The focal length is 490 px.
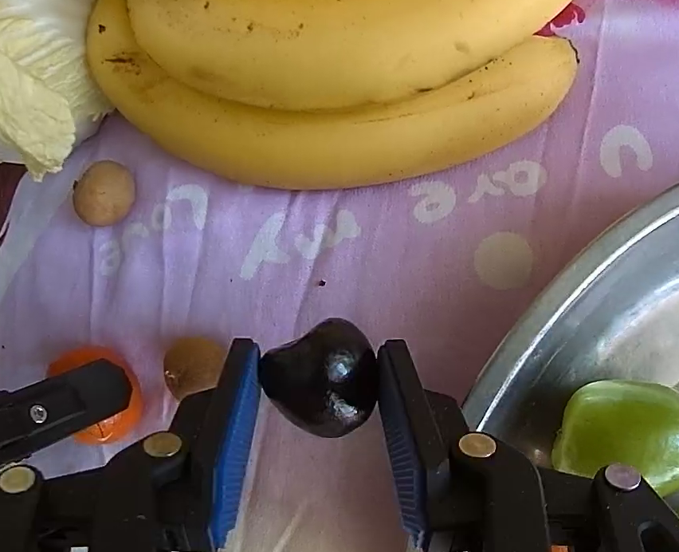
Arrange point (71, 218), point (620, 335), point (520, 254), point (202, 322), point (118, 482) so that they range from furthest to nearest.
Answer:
point (71, 218) > point (202, 322) > point (520, 254) > point (620, 335) > point (118, 482)

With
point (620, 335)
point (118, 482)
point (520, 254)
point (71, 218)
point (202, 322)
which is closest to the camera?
point (118, 482)

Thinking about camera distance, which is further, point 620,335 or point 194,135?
point 194,135

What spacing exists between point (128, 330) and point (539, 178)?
173 mm

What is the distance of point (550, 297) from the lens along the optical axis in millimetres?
120

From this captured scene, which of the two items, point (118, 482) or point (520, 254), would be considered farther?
point (520, 254)

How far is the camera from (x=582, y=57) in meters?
0.162

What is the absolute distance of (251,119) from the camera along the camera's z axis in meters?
0.163

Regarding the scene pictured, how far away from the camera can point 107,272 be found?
0.200 m

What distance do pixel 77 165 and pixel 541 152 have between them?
0.209m

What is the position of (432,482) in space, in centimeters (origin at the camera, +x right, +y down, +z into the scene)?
(1.6, 3.5, 7.6)

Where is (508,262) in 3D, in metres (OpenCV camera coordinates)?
(0.056, -0.004, 0.157)

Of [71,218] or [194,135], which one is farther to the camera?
[71,218]

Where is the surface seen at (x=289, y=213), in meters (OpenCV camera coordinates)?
(-0.019, -0.023, 0.183)

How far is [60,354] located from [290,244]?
0.405 ft

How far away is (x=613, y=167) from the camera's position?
6.07 inches

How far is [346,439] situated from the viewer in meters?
0.165

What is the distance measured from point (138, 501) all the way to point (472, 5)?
13.3 cm

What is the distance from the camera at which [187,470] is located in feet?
0.255

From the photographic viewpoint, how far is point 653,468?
0.326ft

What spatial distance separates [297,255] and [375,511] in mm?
98

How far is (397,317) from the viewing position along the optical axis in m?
0.164

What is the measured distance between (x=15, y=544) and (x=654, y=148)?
0.689 feet
